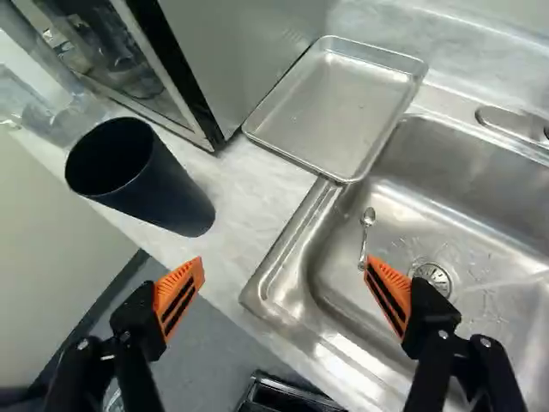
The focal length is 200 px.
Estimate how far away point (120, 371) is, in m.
0.088
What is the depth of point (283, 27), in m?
0.323
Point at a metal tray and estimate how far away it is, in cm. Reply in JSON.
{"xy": [328, 116], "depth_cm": 37.4}
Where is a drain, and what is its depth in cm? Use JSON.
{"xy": [431, 272], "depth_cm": 46.1}
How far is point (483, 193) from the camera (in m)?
0.401
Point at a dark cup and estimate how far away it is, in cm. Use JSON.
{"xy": [121, 166], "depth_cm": 23.3}
